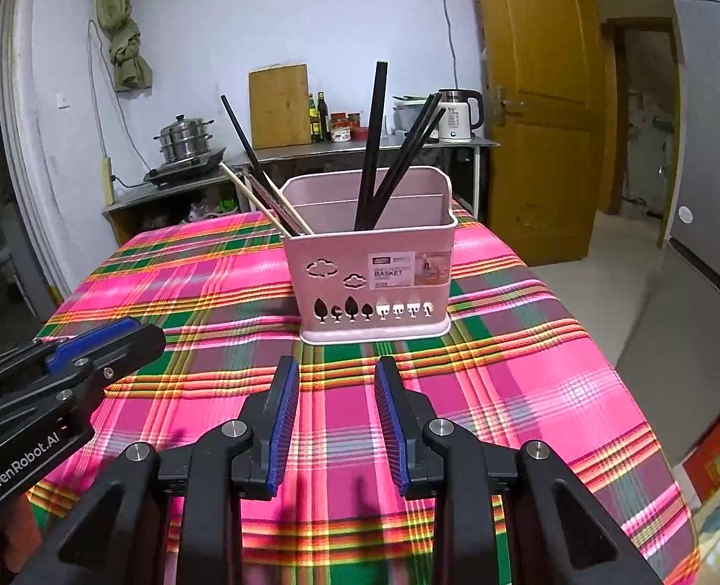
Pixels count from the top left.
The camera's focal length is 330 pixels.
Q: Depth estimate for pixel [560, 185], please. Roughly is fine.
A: Somewhere near 59 inches.
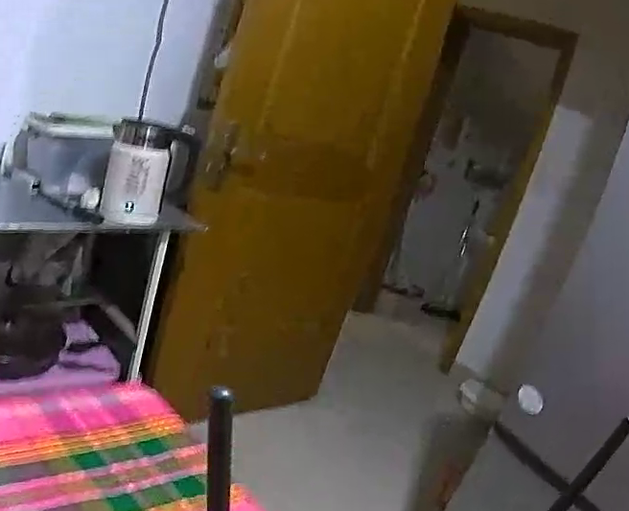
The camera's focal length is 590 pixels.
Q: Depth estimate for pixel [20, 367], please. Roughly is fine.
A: Somewhere near 50 inches.
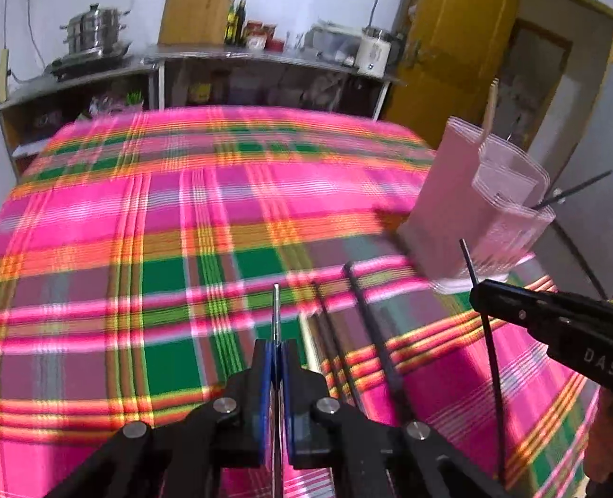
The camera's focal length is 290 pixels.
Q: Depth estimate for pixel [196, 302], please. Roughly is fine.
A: Somewhere near 8 inches.
